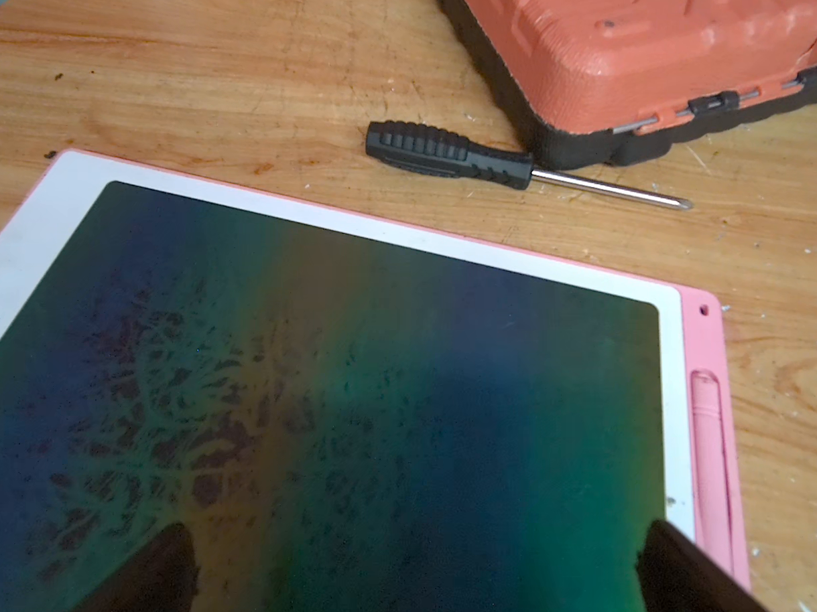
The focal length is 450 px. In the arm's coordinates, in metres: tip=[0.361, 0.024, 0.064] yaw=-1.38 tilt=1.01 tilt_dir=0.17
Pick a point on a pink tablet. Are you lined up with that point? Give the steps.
Pink tablet: at (324, 355)
Spot straight below the gripper: (412, 558)
Gap right in the image ≈ -0.030 m
Gap up in the image ≈ 0.059 m
Image right, in the arm's axes = (cos(yaw), sin(yaw)) = (cos(-1.38), sin(-1.38)) = (0.190, -0.982)
Image up, in the arm's axes = (-sin(yaw), cos(yaw)) = (0.982, 0.190)
Move = gap right × image right + gap up × image up = -0.030 × (0.190, -0.982) + 0.059 × (0.982, 0.190) = (0.052, 0.041) m
Goal = tip + move = (0.361, 0.024) + (0.052, 0.041) = (0.413, 0.065) m
Length of the move = √(0.052² + 0.041²) = 0.066 m
Lined up (within 0.02 m)? 0.066 ≥ 0.02, so no
